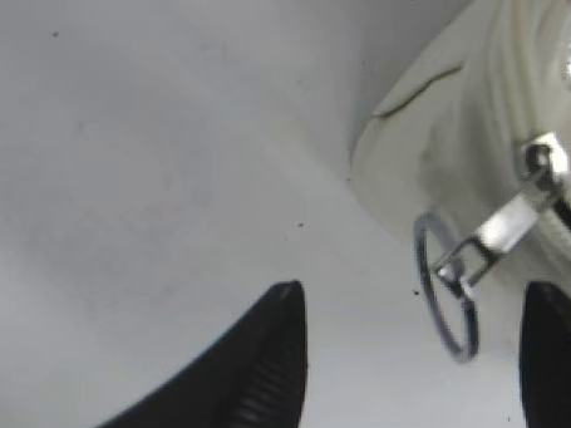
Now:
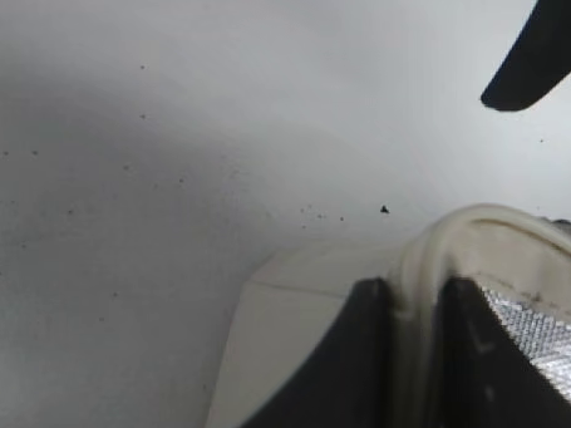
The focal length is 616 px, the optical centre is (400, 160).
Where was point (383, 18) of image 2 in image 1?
out of view
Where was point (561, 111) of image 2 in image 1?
out of view
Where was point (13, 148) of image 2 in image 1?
out of view
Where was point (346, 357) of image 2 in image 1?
on the gripper
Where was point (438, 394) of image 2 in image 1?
on the gripper
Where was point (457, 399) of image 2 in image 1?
on the gripper
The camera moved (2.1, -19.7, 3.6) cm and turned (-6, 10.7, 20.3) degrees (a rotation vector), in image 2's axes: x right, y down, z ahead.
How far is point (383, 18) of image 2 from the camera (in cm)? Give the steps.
Same point in image 1: out of view, so can't triangulate
Depth ~ 28.9 cm
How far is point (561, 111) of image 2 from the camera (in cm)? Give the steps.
Same point in image 1: out of view, so can't triangulate
Depth ~ 31.7 cm
